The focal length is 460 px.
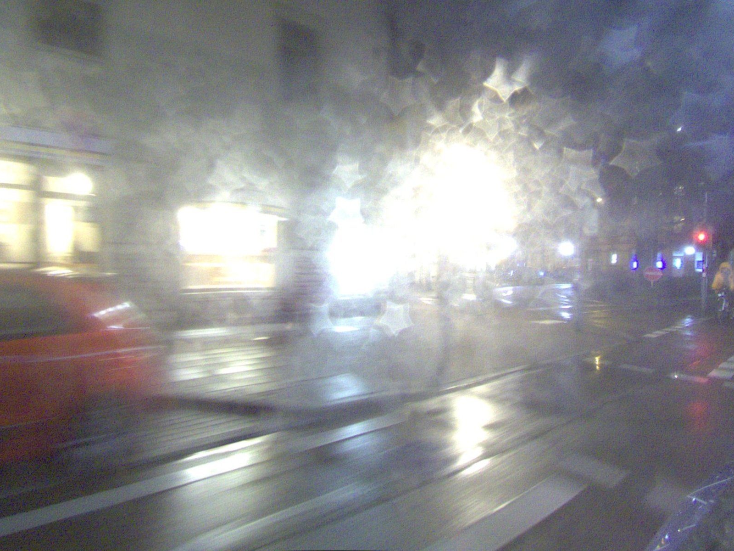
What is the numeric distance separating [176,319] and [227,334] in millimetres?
1901

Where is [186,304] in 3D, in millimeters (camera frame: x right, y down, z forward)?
(-3917, 610, 9604)

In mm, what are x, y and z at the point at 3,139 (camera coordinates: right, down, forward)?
(-6434, -2316, 7621)

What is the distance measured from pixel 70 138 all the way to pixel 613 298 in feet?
70.5

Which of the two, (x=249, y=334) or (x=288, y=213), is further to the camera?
(x=288, y=213)

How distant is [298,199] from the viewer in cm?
1129

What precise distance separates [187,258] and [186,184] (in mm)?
1545

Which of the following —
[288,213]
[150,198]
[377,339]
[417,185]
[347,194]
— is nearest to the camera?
[377,339]

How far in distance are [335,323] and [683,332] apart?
26.0ft

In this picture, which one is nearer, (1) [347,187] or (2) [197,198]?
(2) [197,198]

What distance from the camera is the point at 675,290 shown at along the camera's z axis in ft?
66.5

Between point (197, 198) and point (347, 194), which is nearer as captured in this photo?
point (197, 198)

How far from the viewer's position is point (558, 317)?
44.5ft

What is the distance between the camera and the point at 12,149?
766 cm

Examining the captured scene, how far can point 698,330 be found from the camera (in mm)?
11194

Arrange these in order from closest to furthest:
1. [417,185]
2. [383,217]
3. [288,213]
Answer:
[288,213]
[383,217]
[417,185]

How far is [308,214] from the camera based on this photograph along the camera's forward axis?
37.6 feet

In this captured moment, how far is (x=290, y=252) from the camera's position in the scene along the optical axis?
11.1 metres

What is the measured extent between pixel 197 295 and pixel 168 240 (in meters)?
1.27

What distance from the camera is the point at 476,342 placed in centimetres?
877

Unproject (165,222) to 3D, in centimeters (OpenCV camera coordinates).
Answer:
(-426, -107, 933)

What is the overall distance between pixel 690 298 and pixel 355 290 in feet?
53.6

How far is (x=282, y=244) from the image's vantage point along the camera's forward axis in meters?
11.1
